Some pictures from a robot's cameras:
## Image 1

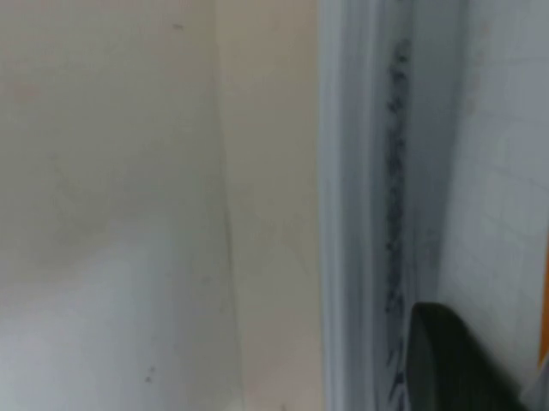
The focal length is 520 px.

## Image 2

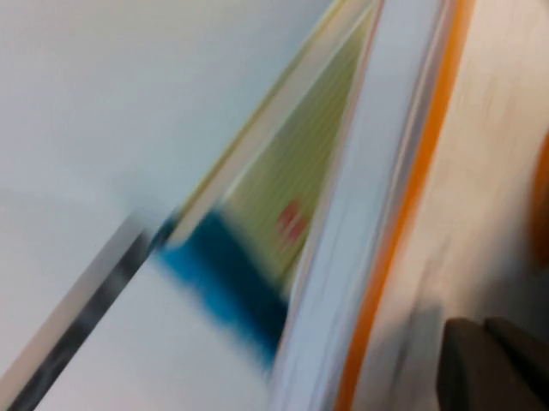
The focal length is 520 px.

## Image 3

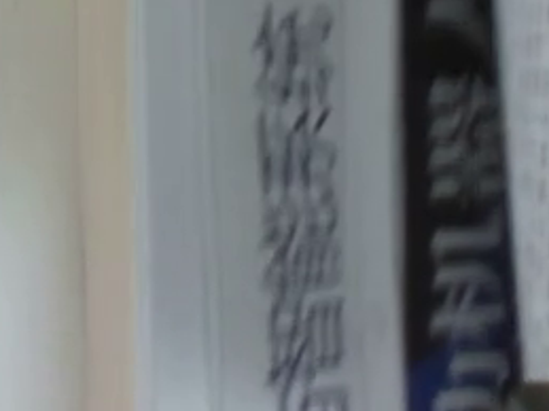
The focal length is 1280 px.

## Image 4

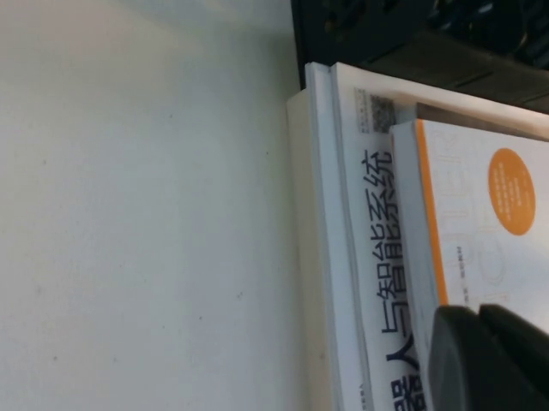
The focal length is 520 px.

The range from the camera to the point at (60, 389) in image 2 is 55 cm.
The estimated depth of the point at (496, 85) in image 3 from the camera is 32 cm.
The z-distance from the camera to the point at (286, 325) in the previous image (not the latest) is 29 cm.
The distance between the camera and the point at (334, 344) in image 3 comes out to 29 cm.
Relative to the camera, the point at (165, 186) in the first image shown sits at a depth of 14 cm.
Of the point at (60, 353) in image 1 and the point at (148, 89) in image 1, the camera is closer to the point at (60, 353) in image 1.
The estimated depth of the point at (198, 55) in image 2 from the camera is 41 cm.
